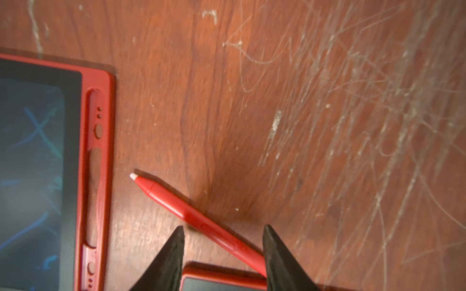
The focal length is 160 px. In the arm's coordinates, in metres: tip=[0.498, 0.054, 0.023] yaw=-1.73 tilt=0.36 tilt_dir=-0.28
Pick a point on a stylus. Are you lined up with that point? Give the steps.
Stylus: pixel (191, 214)
Going straight down, the gripper lands at: (227, 231)
Gap right in the image ≈ -0.021 m
Gap up in the image ≈ 0.011 m
Image right, in the arm's axes = (cos(yaw), sin(yaw)) = (cos(-1.73), sin(-1.73)) = (-0.159, -0.987)
Image up, in the arm's axes = (-sin(yaw), cos(yaw)) = (0.987, -0.159)
Move = gap right × image right + gap up × image up = -0.021 × (-0.159, -0.987) + 0.011 × (0.987, -0.159) = (0.014, 0.019) m
Target = tip + move = (0.498, 0.054) + (0.014, 0.019) = (0.512, 0.073) m
Distance to move = √(0.014² + 0.019²) = 0.024 m
Lined up (within 0.02 m)? 0.024 ≥ 0.02, so no
